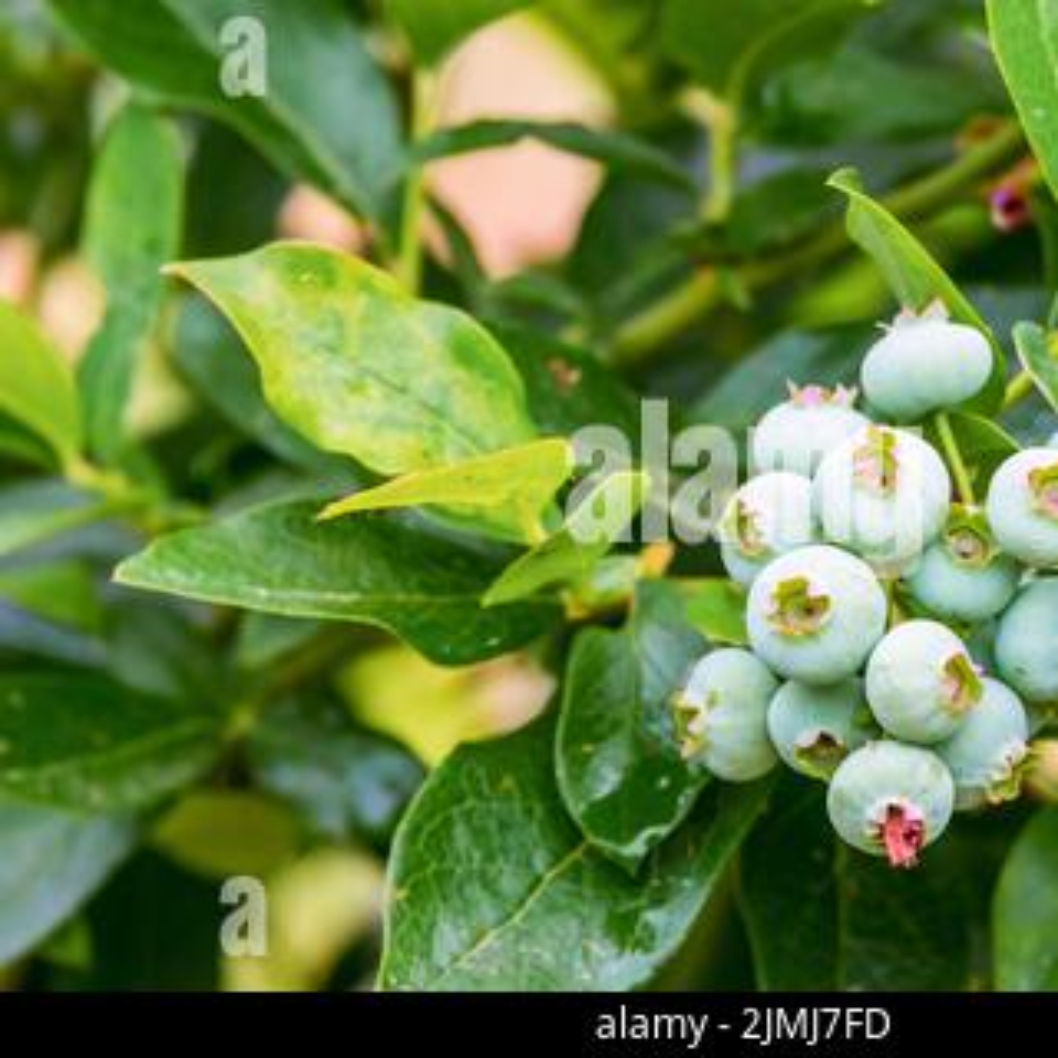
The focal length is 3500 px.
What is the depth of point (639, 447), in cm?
36.2
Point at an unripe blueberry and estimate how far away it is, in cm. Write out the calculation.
Position in the image: (884, 497)
Edge pixels: (867, 428), (900, 567)
Span in pixels = sqrt((900 - 867)^2 + (567 - 428)^2) = 143 px
Actual span: about 1.2 cm
Distance from the camera = focal length * actual span / span in pixels = 3500 * 1.2 / 143 = 29.4 cm
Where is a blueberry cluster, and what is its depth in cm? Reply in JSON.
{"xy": [967, 590], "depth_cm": 30.0}
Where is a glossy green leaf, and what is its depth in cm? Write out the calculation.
Position in the image: (342, 580)
Edge pixels: (127, 560), (553, 619)
Span in pixels = sqrt((553 - 127)^2 + (619 - 560)^2) = 430 px
Actual span: about 4.1 cm
Distance from the camera = focal length * actual span / span in pixels = 3500 * 4.1 / 430 = 33.4 cm
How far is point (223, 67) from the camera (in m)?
0.405
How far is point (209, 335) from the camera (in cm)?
42.1
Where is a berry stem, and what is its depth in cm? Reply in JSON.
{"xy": [953, 461], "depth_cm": 31.1}
